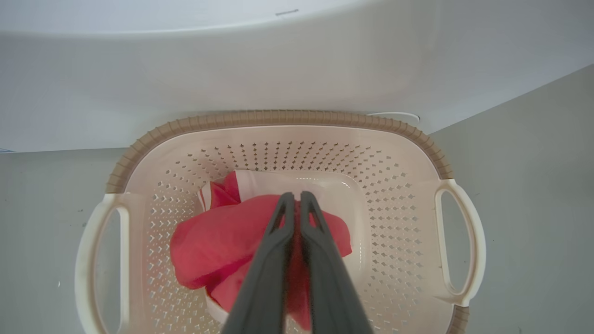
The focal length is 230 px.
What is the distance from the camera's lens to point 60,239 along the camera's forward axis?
0.578 feet

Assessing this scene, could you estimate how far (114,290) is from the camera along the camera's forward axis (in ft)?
0.751

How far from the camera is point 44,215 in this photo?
0.164m

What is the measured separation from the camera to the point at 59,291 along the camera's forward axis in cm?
16.8
